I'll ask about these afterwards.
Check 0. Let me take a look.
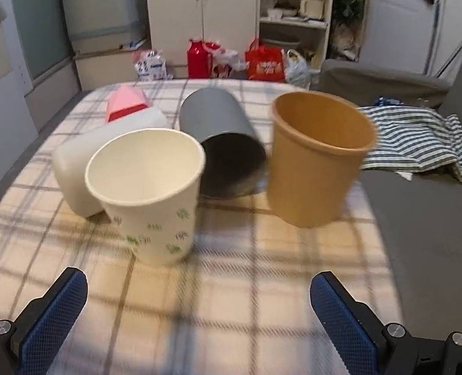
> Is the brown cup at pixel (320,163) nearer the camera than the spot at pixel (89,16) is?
Yes
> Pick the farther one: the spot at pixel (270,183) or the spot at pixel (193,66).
The spot at pixel (193,66)
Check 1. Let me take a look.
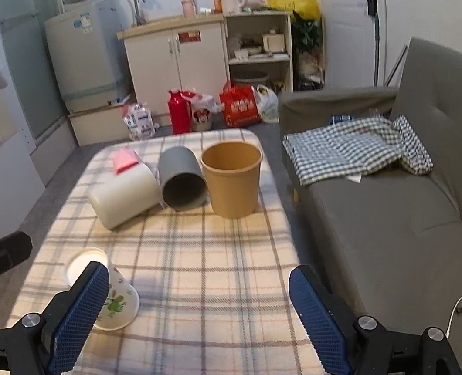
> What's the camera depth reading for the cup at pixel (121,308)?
Approx. 0.251 m
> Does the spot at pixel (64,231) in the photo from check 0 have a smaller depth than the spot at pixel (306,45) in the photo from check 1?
Yes
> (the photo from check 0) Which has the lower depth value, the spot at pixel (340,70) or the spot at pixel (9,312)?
The spot at pixel (9,312)
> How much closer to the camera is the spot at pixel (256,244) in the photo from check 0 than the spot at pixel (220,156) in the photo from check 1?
0.200 m
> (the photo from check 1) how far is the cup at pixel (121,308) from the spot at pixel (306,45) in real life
Approx. 2.069 m
